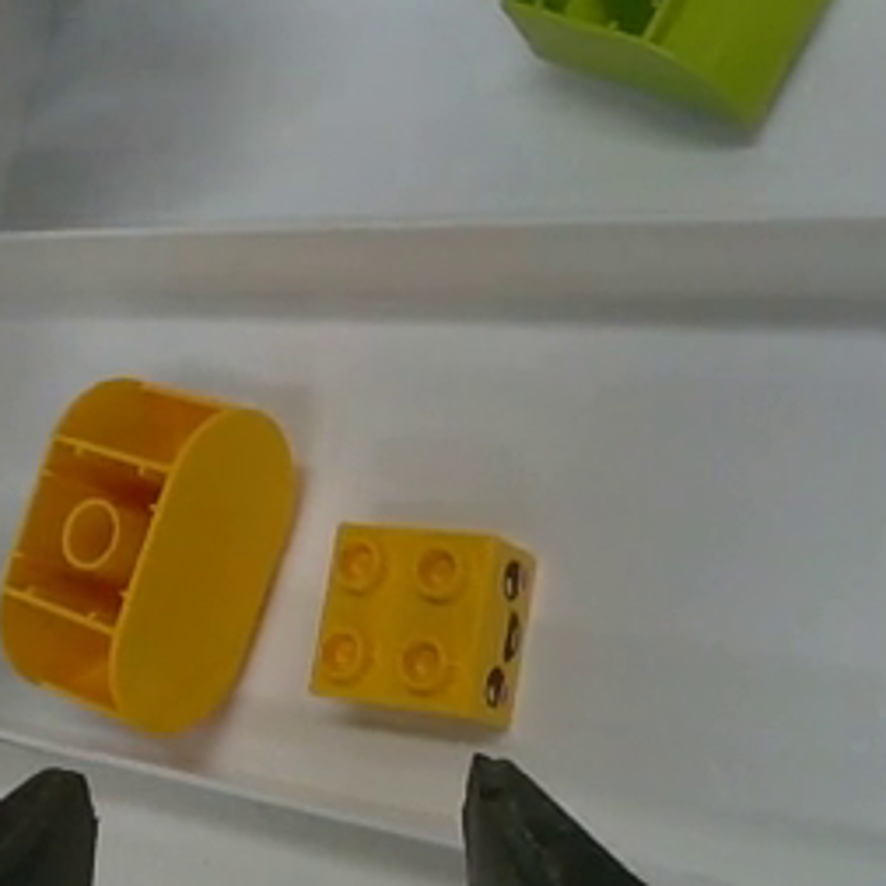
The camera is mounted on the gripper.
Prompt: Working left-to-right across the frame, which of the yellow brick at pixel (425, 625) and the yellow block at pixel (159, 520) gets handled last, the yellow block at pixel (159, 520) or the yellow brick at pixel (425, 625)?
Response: the yellow brick

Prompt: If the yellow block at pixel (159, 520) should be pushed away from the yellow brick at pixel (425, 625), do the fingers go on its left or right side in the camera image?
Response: right

